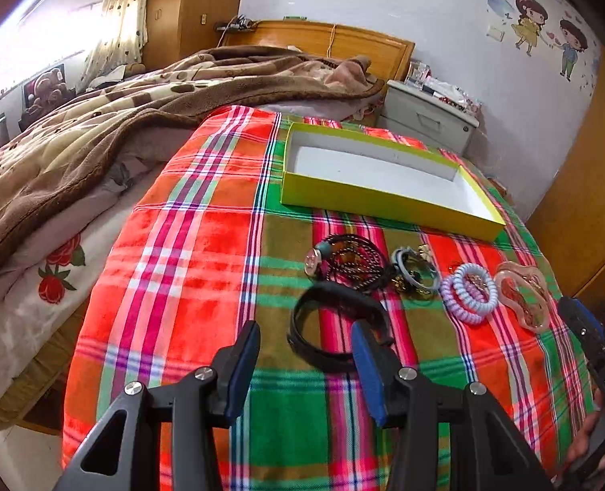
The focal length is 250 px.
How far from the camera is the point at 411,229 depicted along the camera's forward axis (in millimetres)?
234

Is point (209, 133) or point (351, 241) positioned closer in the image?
point (351, 241)

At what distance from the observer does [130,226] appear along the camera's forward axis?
0.588 feet

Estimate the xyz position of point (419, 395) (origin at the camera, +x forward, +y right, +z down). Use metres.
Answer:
(0.061, 0.037, 0.047)

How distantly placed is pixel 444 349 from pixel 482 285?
0.087 meters

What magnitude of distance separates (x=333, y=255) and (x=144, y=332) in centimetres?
14.3

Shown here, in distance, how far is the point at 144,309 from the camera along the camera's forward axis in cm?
13.2

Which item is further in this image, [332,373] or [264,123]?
[264,123]

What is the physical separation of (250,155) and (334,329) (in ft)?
0.747

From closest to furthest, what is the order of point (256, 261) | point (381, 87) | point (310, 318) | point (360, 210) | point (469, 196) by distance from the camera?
point (310, 318), point (256, 261), point (360, 210), point (469, 196), point (381, 87)

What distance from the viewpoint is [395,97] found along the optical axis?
81.0 centimetres

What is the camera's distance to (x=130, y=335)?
11.7cm

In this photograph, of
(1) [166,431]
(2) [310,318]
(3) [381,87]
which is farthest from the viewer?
(3) [381,87]

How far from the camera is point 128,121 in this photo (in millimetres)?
321

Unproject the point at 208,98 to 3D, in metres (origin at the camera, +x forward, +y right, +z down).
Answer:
(0.452, -0.208, -0.333)

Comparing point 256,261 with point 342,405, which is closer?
point 342,405

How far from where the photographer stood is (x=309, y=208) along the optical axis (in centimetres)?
22.8

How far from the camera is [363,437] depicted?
102mm

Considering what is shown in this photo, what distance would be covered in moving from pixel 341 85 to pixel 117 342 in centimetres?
94.6

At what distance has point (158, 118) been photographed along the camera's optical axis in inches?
13.95

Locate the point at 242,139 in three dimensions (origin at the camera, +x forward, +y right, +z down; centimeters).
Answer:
(30.8, -8.2, -14.6)

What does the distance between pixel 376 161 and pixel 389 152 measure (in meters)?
0.028

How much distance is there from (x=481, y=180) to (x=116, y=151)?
0.691 meters
